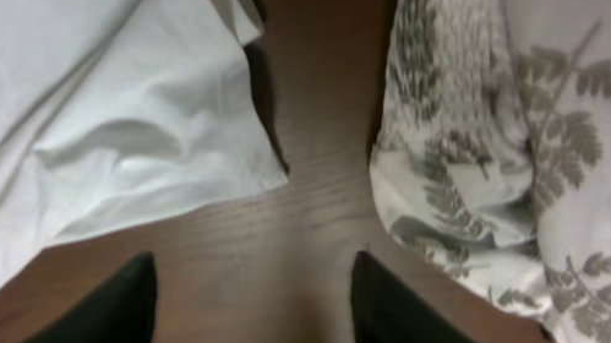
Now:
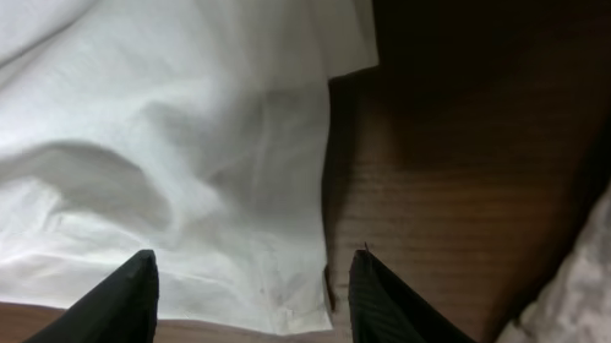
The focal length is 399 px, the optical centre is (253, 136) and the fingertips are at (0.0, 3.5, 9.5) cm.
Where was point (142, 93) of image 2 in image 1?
[145, 82]
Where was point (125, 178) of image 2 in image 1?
[148, 134]
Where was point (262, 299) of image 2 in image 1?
[244, 173]
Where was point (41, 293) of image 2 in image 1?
[115, 221]
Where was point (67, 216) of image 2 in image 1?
[124, 162]
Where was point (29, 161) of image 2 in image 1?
[91, 139]
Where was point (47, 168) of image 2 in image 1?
[103, 139]
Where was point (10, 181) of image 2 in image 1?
[84, 153]
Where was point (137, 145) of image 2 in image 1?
[150, 111]
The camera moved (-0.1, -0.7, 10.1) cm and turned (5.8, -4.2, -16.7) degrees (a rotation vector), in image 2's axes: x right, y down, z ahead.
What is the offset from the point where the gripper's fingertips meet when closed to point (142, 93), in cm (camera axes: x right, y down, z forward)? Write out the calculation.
In image 1: (145, 82)
Lens distortion: small
Corrected for the turn = (145, 82) rotated by (-5.8, 4.2, 16.7) degrees = (190, 99)
Parallax in x = 190 - 142 = 48 px
Pixels from centre = 190 - 253 = -63 px
Depth = (focal length * move right - pixels from centre * move ahead) / parallax = (399 * (-0.1) - (-63) * 10.1) / 48 = (-39.9 - (-636.3)) / 48 = 596.4 / 48 = 12.4 cm
Right of the camera = (x - centre x) * depth / focal length = (142 - 253) * 12.4 / 399 = -3.4 cm
Down from the camera = (y - centre y) * depth / focal length = (93 - 136) * 12.4 / 399 = -1.3 cm
From the fingertips = (right, down, depth) - fingertips = (-3.4, -1.3, 12.4) - (0.0, 3.5, 9.5) = (-3.4, -4.8, 2.9) cm
Would the fingertips close on that exact spot? no
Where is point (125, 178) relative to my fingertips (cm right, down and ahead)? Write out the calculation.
In image 1: (148, 134)
Lens distortion: small
Corrected for the turn = (148, 134) rotated by (-5.8, 4.2, 16.7) degrees = (177, 148)
Parallax in x = 177 - 125 = 52 px
Pixels from centre = 177 - 253 = -76 px
Depth = (focal length * move right - pixels from centre * move ahead) / parallax = (399 * (-0.1) - (-76) * 10.1) / 52 = (-39.9 - (-767.6)) / 52 = 727.7 / 52 = 14.0 cm
Right of the camera = (x - centre x) * depth / focal length = (125 - 253) * 14.0 / 399 = -4.5 cm
Down from the camera = (y - centre y) * depth / focal length = (178 - 136) * 14.0 / 399 = 1.5 cm
From the fingertips = (right, down, depth) - fingertips = (-4.5, 1.5, 14.0) - (0.0, 3.5, 9.5) = (-4.5, -2.0, 4.5) cm
Would the fingertips close on that exact spot? no
